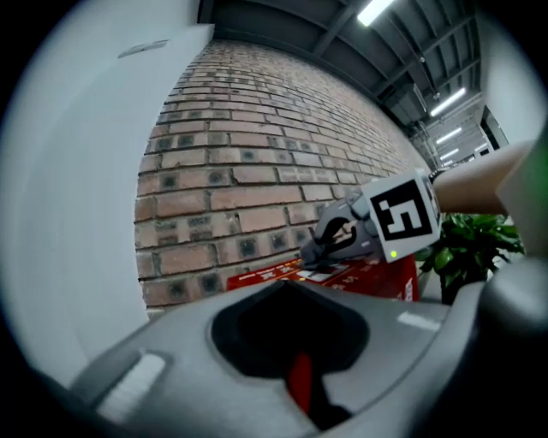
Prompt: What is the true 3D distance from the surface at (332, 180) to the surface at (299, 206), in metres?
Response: 0.184 m

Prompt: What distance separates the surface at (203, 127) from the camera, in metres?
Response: 0.300 m

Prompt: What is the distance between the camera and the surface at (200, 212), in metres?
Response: 0.253 m

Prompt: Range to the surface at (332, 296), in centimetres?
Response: 6.7 cm

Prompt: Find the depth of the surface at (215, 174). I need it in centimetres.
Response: 28.4 cm

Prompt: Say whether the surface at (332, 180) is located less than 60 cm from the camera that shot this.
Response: Yes

